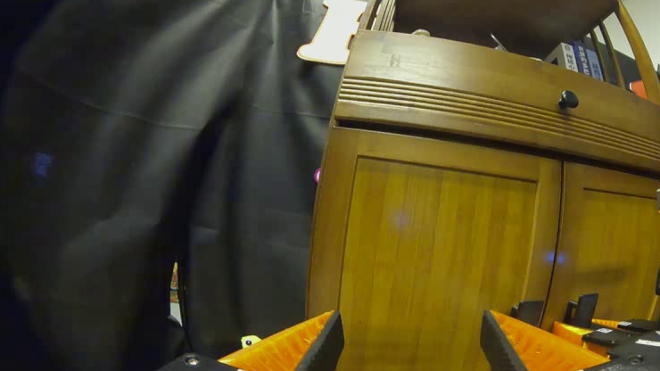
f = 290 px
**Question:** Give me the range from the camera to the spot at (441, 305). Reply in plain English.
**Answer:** About 9.4 inches.

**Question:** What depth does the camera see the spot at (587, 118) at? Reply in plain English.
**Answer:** The spot at (587, 118) sits about 8.8 inches away.

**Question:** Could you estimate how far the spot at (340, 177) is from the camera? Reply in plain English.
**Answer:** I'd estimate 10.3 inches.

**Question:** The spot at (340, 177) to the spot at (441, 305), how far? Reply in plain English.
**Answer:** 6.7 inches

